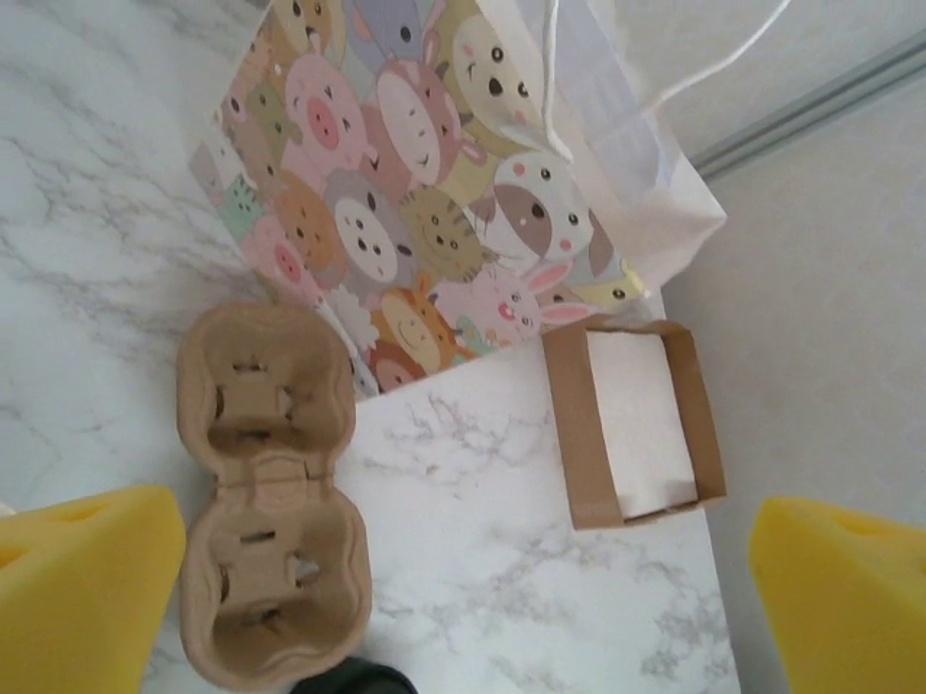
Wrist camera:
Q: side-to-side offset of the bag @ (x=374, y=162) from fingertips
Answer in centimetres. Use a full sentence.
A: For the fingers to line up with the bag @ (x=374, y=162), the hand should shift 4.8 cm to the left.
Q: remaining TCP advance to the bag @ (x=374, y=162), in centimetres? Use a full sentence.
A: Depth-wise, along the approach, the bag @ (x=374, y=162) lies in front of the fingers by 21.7 cm.
